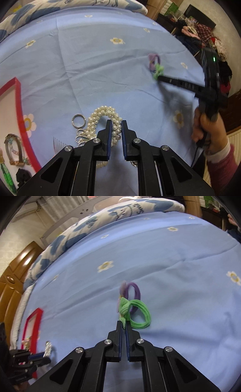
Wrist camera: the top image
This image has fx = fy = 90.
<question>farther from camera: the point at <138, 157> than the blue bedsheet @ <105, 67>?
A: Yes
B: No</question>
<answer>B</answer>
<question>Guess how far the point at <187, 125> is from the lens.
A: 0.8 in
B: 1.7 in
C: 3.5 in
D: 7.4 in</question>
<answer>D</answer>
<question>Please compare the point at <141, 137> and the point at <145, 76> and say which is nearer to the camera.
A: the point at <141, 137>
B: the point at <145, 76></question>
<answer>A</answer>
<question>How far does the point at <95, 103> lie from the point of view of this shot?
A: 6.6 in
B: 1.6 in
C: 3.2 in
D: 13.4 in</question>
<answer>A</answer>
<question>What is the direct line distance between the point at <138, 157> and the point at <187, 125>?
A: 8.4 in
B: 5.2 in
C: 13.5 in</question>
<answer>A</answer>
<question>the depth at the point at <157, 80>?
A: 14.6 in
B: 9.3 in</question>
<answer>B</answer>
